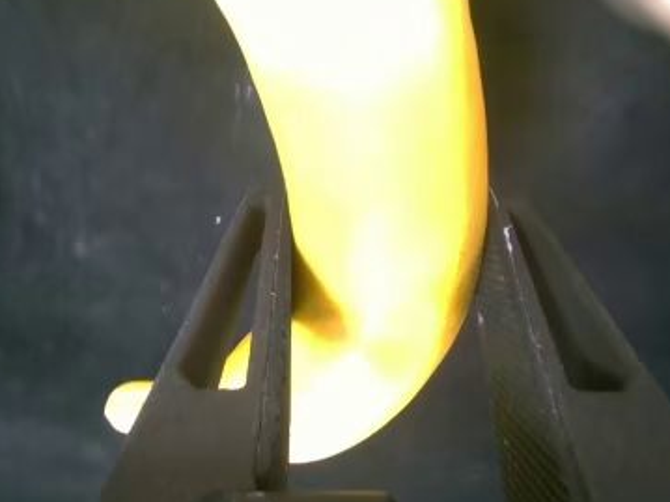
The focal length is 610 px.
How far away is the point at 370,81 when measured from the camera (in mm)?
88

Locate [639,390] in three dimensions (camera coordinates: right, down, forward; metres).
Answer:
(0.040, 0.018, 0.080)

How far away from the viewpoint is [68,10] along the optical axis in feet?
0.528

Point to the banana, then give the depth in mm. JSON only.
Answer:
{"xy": [368, 146], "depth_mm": 94}

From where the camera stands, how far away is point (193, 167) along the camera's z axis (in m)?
0.183

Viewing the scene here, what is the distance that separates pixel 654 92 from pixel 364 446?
0.520 ft

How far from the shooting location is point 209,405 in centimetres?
7.8

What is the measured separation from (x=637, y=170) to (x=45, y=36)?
0.566 ft

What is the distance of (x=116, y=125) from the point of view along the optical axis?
0.583ft

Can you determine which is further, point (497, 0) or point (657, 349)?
point (657, 349)

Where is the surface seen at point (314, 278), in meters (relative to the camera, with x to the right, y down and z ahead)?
(-0.004, 0.005, 0.113)

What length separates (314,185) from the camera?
10.2 centimetres

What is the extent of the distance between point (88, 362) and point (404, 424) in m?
0.119

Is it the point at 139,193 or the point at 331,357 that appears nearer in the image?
the point at 331,357

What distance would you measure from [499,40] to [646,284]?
9.5 cm

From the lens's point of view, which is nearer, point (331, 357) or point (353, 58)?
point (353, 58)

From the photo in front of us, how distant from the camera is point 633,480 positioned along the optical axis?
2.77 inches

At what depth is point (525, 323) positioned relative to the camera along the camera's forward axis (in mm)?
91
